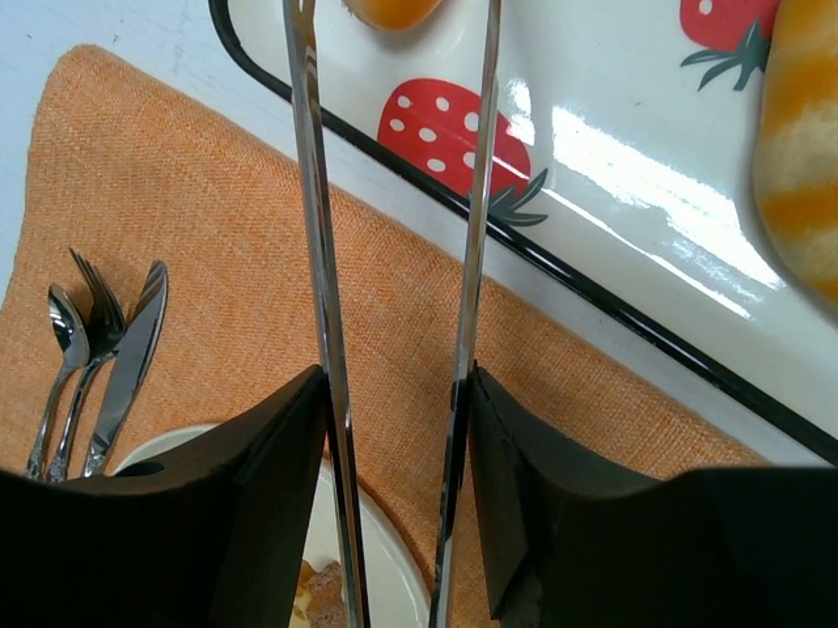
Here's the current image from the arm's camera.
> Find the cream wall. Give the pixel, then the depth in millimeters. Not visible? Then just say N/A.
N/A
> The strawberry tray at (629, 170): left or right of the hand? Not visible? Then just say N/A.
Right
